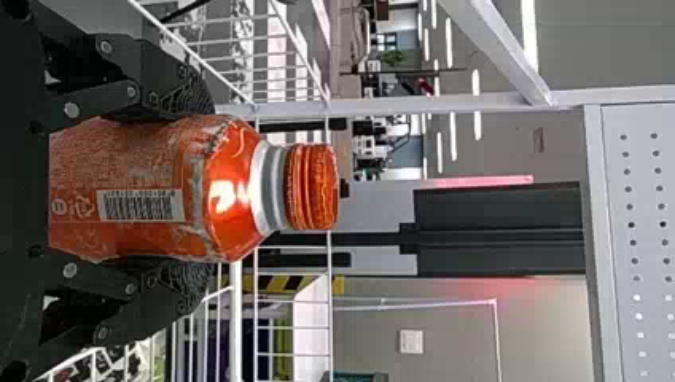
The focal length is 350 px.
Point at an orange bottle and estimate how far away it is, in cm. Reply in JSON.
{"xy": [159, 171], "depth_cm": 12.5}
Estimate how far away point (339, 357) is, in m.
1.948
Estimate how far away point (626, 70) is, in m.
2.312
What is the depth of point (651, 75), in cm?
210.8
